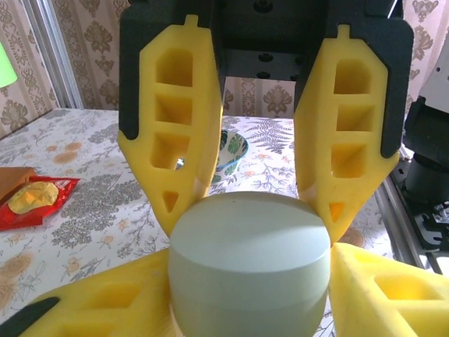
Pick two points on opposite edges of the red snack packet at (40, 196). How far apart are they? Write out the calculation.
Actual span ≈ 9.8 cm
Edges: (7, 229), (60, 178)
Apparent span = √((60 - 7)² + (229 - 178)²) = 74 px
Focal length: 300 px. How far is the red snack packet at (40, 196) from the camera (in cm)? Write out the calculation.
Depth = focal length · actual span / apparent span = 300 · 9.8 / 74 = 39.7 cm
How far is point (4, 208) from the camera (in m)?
0.41
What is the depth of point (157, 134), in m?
0.09
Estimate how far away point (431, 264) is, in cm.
34.8
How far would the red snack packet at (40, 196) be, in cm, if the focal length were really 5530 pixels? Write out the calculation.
Depth = focal length · actual span / apparent span = 5530 · 9.8 / 74 = 732.4 cm
